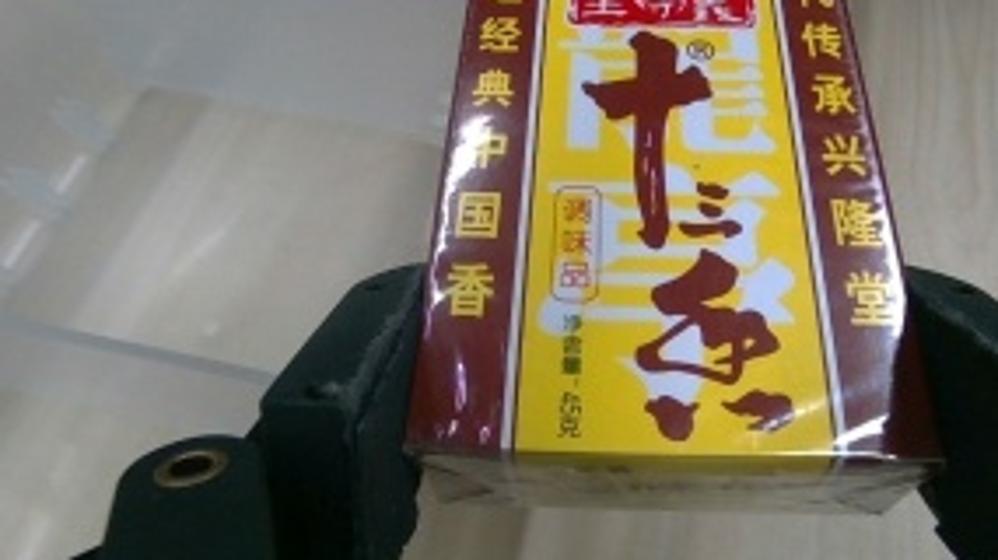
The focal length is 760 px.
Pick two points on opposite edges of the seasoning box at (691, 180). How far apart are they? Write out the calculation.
Real size ~ 4.9 cm
Edge pixels: (442, 180), (880, 180)
Apparent size = 880 - 442 = 438 px
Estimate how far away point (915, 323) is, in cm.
8.0
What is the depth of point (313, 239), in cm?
21.5
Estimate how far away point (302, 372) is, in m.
0.070
